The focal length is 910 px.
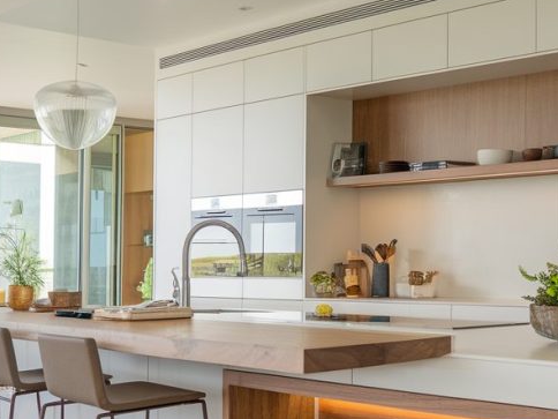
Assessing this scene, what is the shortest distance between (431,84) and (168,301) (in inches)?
102

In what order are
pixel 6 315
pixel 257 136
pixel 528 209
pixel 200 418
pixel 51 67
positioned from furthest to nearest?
pixel 51 67 → pixel 257 136 → pixel 528 209 → pixel 6 315 → pixel 200 418

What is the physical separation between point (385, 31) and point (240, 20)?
122cm

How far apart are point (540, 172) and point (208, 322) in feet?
8.16

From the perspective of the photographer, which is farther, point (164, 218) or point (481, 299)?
point (164, 218)

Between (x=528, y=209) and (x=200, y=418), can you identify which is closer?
(x=200, y=418)

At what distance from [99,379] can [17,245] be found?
7.05 metres

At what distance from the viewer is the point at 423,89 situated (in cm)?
577

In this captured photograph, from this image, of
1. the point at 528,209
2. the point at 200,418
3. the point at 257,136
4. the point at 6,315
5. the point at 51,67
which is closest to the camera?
the point at 200,418

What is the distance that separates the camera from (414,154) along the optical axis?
19.3 feet

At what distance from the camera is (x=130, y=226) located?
10409 mm

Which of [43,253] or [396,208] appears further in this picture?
[43,253]

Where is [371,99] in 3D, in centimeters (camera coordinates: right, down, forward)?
(63, -74, 619)

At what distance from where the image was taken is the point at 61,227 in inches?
386

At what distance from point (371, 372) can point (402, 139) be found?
3.58m

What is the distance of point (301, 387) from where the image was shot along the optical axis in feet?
8.82

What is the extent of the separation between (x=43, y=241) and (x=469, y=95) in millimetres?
5542

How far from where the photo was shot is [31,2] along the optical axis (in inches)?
232

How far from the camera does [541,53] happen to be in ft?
15.3

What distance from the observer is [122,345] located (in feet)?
9.69

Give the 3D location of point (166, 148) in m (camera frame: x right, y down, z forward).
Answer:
(-0.85, -0.46, 7.21)

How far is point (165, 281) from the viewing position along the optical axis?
7.31 m

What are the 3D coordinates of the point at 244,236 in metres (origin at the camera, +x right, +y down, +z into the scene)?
(-0.23, 0.19, 6.47)
